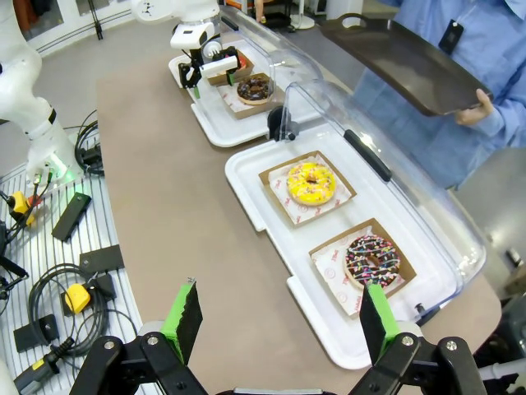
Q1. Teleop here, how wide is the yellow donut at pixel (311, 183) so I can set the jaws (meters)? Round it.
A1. My estimate is 0.09 meters.

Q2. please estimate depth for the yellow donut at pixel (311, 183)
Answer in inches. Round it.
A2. I'd estimate 22 inches.

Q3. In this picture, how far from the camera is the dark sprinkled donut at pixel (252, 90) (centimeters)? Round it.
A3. Maybe 72 centimeters.

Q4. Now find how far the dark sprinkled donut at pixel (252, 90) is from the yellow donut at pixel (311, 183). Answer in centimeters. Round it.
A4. It's about 32 centimeters.

